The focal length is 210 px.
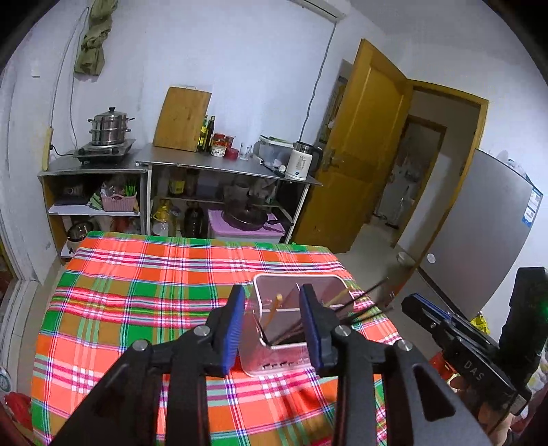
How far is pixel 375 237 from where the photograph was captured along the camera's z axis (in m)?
2.886

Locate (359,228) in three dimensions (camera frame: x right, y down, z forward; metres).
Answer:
(0.935, -0.075, 2.085)

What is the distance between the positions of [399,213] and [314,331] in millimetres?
4264

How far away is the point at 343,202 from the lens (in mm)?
1736

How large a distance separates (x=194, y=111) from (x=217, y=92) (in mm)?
221

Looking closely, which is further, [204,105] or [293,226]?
[293,226]

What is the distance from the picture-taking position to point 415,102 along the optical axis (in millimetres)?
2120

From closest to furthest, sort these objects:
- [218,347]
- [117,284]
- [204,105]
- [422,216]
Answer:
1. [218,347]
2. [117,284]
3. [204,105]
4. [422,216]

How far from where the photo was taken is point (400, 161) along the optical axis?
2.984 metres

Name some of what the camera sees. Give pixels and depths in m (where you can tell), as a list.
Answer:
- translucent pink utensil holder [329, 278]: 0.322 m
- yellow door [360, 148]: 1.478 m
- wooden chopstick [274, 307]
- plaid tablecloth [137, 292]: 0.329 m

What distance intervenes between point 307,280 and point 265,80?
154.2cm

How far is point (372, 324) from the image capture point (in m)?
0.424

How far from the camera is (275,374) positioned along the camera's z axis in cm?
28.7

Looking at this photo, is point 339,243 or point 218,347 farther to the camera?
point 339,243

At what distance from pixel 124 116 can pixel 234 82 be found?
0.784 meters

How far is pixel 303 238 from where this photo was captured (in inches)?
70.08

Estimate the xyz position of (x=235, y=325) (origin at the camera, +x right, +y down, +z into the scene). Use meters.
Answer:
(-0.016, 0.040, 0.088)

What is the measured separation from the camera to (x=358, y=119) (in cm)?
132.2
